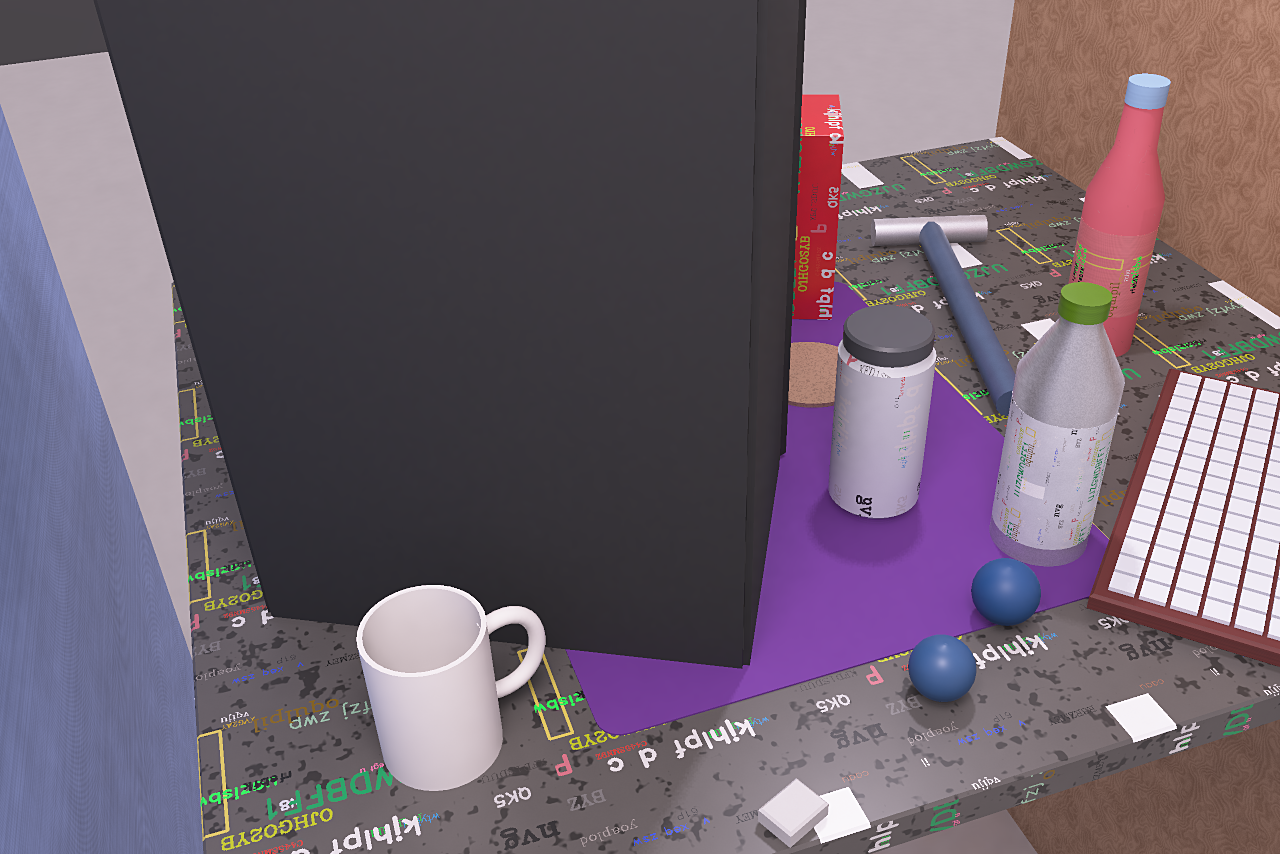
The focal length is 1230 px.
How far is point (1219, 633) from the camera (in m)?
0.763
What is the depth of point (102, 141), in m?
4.006
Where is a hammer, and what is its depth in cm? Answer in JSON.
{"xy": [956, 289], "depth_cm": 110.2}
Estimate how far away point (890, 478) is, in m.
0.852
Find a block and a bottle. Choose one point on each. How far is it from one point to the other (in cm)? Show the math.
Block: at (793, 812), depth ≈ 66.6 cm
Bottle: at (1125, 210), depth ≈ 96.8 cm
Gap in the image plane ≈ 48.3 cm
Depth gap = 96.8 - 66.6 = 30.2 cm
Total distance = sqrt(gap in the image plane^2 + depth gap^2) = sqrt(48.3^2 + 30.2^2) = 57.0 cm
